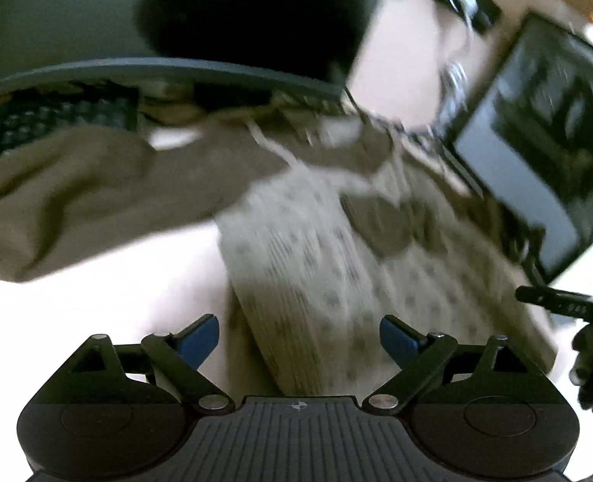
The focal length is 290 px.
Prompt: Find the depth of the garment at (317, 264). Measure in millimeters. Roughly is fine.
Response: 217

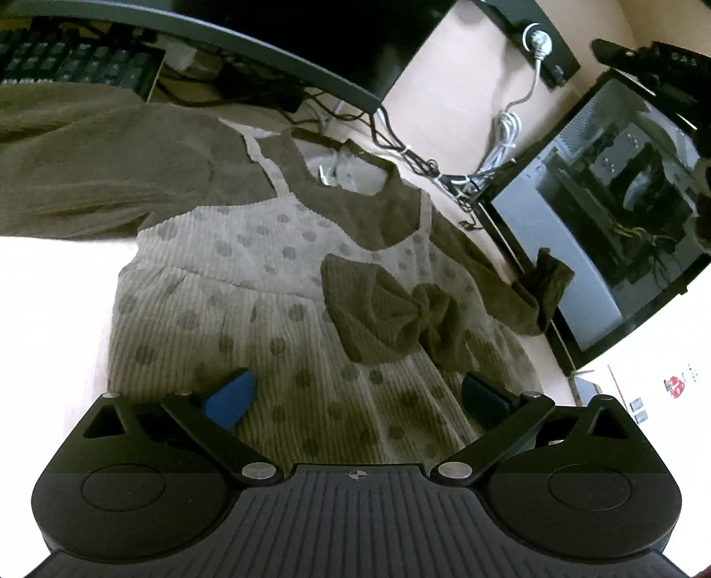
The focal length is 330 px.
Prompt: Find the depth of the brown bow at (400, 316). Measure in millimeters. Roughly is fine.
Response: 211

